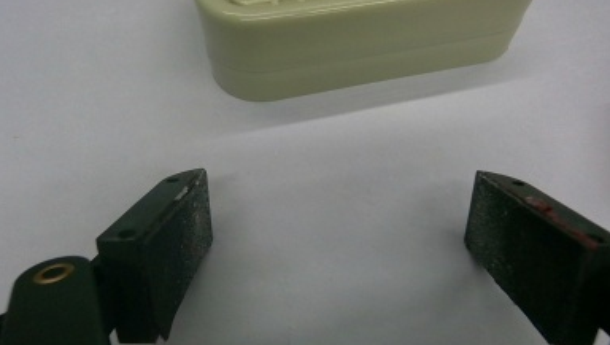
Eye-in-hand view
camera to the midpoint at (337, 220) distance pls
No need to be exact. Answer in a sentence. The distance from the camera to the midpoint at (337, 220) comes out to 11 cm.
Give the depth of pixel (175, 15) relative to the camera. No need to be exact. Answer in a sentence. Relative to the camera, pixel (175, 15) sits at a depth of 15 cm.
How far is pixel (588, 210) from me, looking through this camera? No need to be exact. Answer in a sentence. Looking through the camera, pixel (588, 210) is about 11 cm away.
